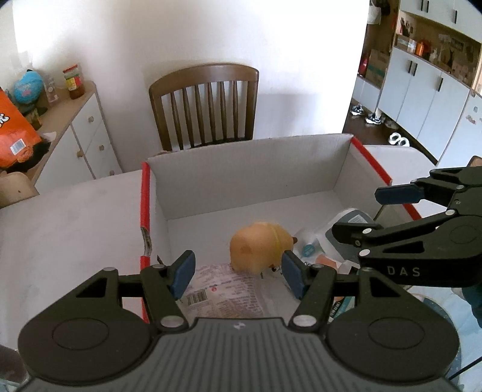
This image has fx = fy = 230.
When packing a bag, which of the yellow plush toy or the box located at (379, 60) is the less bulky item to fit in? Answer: the yellow plush toy
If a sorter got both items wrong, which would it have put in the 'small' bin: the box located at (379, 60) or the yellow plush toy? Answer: the box
